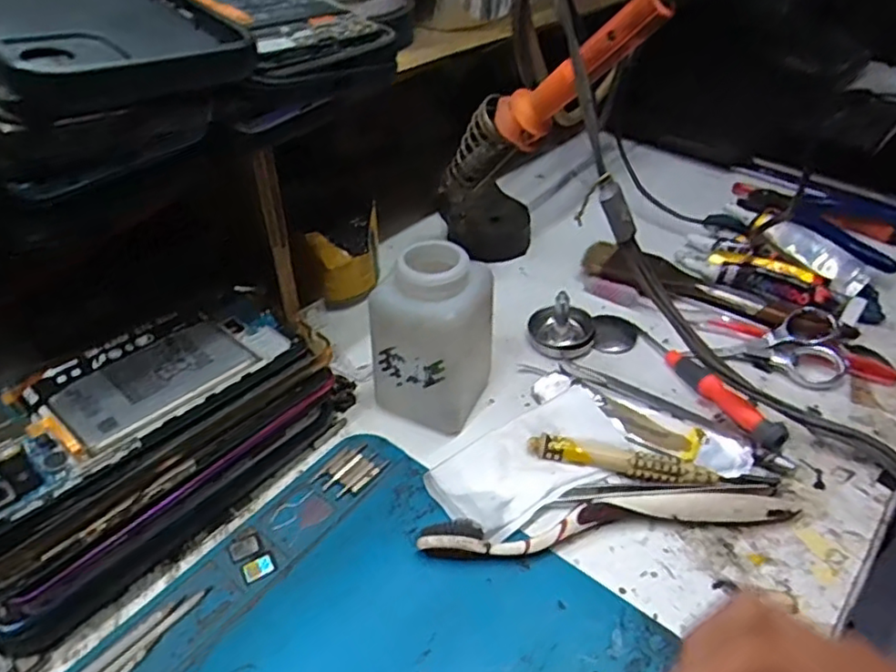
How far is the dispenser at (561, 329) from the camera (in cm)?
38.7
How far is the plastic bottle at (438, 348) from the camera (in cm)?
33.0
